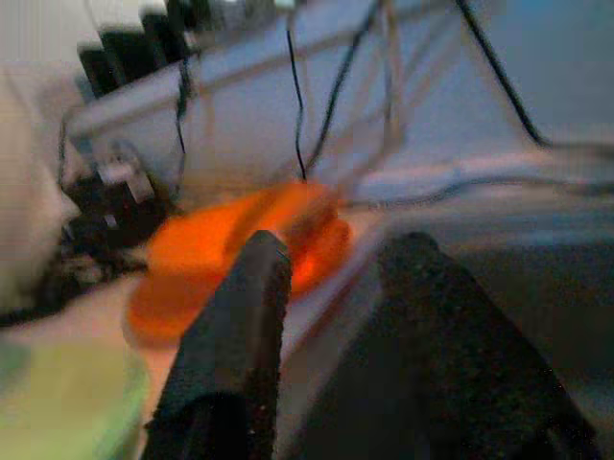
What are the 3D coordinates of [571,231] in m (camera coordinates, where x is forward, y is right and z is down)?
(0.309, 0.214, 0.006)

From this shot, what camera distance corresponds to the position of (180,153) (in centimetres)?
61.6

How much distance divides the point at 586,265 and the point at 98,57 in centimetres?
78.8

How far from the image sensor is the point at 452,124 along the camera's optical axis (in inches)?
15.83

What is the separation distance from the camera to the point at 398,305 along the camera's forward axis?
82 millimetres

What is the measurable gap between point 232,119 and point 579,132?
0.400 m

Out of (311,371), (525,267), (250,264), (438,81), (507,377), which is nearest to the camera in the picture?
(507,377)

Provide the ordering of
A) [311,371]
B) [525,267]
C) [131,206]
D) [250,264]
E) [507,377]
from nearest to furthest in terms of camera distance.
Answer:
[507,377] → [250,264] → [311,371] → [525,267] → [131,206]

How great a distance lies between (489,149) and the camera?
0.397 m

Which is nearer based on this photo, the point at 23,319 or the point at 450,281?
the point at 450,281

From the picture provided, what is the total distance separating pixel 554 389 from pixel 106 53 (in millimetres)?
774

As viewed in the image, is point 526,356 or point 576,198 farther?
point 576,198

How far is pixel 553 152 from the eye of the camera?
0.366m

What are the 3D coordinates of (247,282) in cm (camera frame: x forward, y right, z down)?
(7.6, -1.2, 1.1)

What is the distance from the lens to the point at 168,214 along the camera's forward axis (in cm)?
64.6

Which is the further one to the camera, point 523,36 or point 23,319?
point 23,319

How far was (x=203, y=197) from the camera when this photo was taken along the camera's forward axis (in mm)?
620

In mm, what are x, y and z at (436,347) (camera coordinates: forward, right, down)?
(67, 23, 22)

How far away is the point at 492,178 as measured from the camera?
39.8cm

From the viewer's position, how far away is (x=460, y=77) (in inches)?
14.79

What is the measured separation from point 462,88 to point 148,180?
0.490m

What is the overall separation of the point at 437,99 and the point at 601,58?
0.440ft

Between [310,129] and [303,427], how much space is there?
34.7cm
